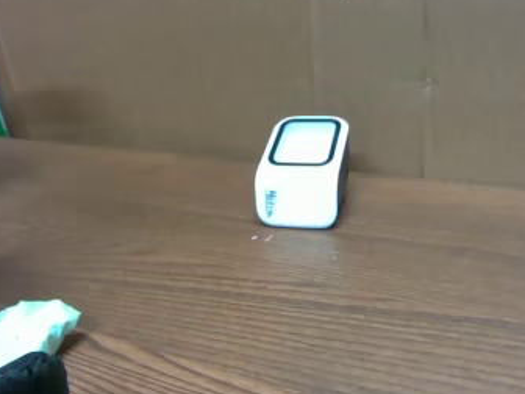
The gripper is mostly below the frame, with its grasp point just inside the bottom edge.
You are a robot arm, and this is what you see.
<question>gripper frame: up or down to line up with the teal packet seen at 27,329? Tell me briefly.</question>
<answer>You'd move down.</answer>
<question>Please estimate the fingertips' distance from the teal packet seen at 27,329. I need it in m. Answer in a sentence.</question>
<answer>The teal packet seen at 27,329 sits 0.352 meters from the gripper's fingertips.</answer>
